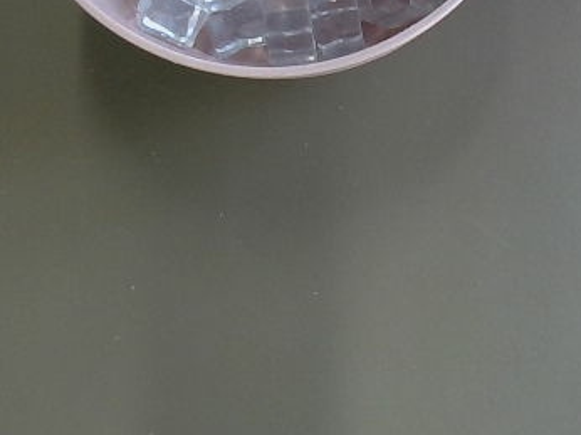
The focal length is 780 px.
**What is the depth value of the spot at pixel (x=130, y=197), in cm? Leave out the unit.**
37.6

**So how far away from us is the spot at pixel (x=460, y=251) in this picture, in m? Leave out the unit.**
0.352

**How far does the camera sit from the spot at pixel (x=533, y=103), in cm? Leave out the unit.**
34.8

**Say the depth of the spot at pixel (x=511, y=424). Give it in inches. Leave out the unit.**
13.6

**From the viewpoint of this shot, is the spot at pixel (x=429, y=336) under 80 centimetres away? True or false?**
True

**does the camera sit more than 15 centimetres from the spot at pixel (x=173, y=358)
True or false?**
True

